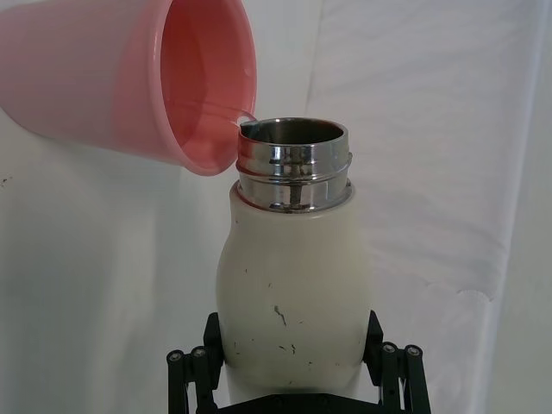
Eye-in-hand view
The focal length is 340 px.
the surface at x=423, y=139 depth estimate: 0.46 m
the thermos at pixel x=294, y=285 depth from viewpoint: 0.12 m
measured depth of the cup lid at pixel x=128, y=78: 0.09 m
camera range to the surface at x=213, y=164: 0.13 m
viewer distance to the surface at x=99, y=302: 0.19 m
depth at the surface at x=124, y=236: 0.20 m
